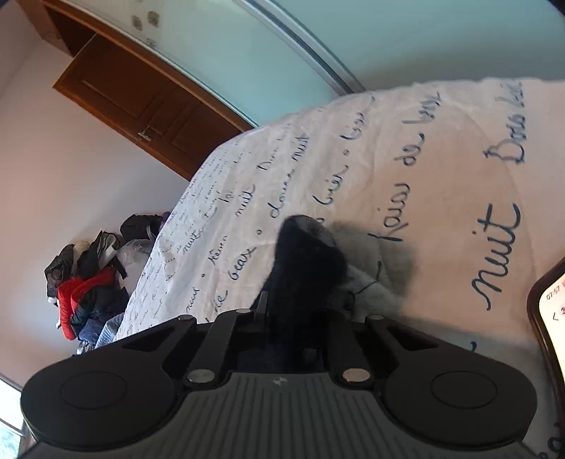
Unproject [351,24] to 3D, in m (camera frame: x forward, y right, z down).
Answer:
(0.465, 0.171, -0.503)

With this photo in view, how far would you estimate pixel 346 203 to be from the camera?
155 millimetres

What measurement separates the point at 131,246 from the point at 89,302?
0.544 m

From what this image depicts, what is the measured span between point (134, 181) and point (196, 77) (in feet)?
4.313

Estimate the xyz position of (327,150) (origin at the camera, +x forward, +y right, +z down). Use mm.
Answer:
(200, 38, -68)

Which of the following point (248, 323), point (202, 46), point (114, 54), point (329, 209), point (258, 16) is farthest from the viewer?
point (114, 54)

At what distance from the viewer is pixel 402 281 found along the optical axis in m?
0.104

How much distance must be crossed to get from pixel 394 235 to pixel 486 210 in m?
0.046

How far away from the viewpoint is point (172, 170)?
2.226 meters

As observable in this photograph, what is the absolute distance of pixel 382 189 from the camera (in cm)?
13.8

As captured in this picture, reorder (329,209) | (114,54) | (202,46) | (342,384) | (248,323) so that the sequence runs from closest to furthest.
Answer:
(342,384) < (248,323) < (329,209) < (202,46) < (114,54)

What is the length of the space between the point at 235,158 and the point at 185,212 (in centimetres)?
17.8

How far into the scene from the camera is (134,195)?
209.5 cm

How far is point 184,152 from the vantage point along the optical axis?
86.39 inches

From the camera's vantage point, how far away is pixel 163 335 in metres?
0.077

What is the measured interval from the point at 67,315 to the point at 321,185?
6.813 ft

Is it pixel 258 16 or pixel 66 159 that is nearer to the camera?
pixel 258 16

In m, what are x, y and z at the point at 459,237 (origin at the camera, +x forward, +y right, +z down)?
(0.091, 0.074, 0.001)

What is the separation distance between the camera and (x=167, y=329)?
0.080 meters

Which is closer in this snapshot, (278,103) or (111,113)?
(278,103)

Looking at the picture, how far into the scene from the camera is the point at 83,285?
1.474m

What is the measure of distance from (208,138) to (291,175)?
2.316 metres

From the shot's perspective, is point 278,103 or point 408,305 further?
point 278,103
